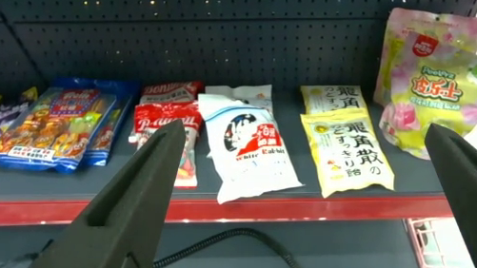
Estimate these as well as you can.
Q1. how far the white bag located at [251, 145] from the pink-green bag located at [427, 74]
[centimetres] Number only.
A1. 29.1

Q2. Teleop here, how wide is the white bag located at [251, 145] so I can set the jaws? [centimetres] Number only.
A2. 11.4

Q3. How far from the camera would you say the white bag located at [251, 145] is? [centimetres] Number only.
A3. 49.1

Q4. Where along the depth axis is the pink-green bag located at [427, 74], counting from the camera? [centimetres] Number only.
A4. 48.1

